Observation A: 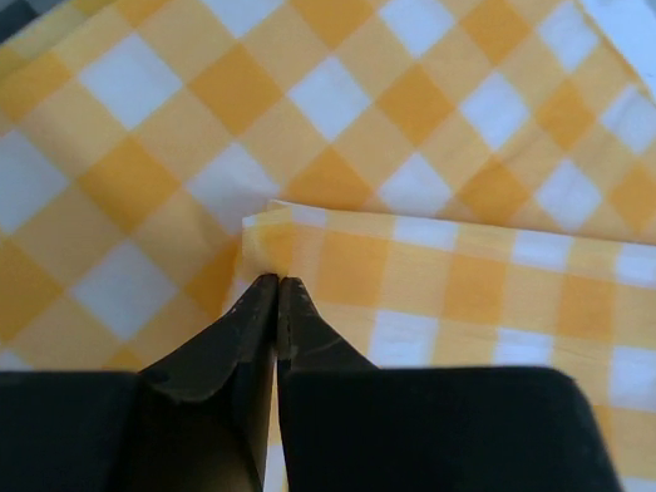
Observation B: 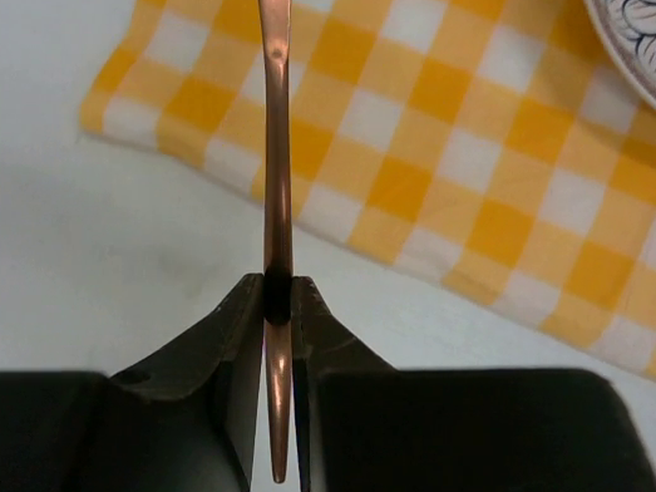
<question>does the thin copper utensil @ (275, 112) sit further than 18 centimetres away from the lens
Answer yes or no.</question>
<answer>No</answer>
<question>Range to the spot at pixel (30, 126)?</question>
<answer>Depth: 23.4 centimetres.</answer>
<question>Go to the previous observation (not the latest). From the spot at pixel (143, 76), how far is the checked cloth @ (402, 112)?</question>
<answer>I get 10.0 centimetres.</answer>
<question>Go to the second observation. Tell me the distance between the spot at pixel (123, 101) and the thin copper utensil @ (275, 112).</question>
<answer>Best guess: 11.5 centimetres.</answer>
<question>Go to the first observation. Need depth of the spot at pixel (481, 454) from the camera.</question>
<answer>Somewhere near 3.1 centimetres.</answer>
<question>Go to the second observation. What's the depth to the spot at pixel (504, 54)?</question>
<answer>About 22.7 centimetres.</answer>
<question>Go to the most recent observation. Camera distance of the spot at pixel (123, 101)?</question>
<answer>About 21.6 centimetres.</answer>
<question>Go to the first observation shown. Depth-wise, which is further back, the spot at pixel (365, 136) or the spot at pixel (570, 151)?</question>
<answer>Farther: the spot at pixel (570, 151)</answer>
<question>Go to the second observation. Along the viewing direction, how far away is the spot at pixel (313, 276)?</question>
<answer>23.9 centimetres from the camera.</answer>
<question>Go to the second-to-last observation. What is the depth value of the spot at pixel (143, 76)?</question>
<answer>About 16.8 centimetres from the camera.</answer>
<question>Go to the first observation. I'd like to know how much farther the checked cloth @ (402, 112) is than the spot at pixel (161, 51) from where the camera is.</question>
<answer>Estimated 2.9 centimetres.</answer>
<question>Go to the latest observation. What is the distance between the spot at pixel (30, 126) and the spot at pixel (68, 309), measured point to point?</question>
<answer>About 9.3 centimetres, straight-line.</answer>
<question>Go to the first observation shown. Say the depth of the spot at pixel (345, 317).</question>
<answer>18.4 centimetres or so.</answer>
